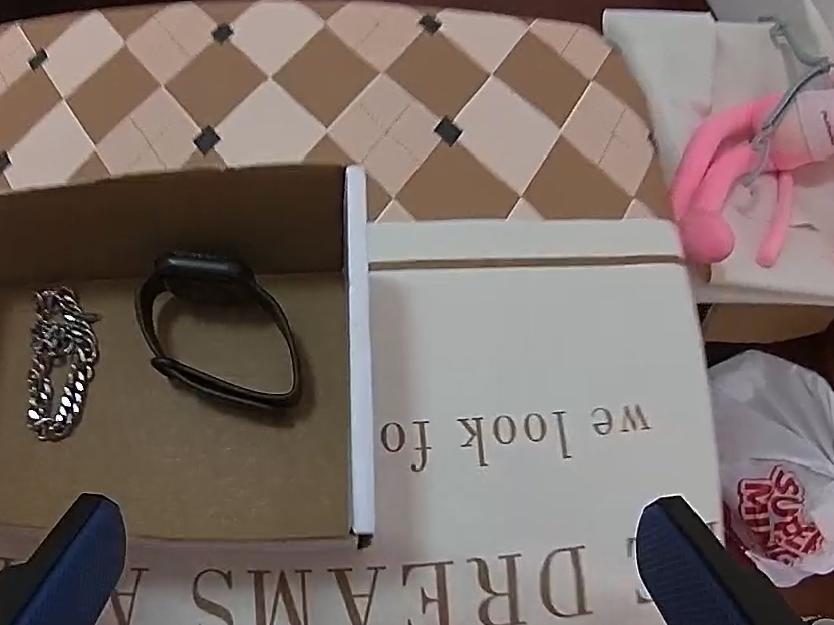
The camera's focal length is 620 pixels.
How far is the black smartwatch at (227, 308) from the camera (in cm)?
23.4
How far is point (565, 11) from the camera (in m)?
1.03
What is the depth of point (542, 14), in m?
1.02
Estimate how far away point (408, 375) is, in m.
0.25
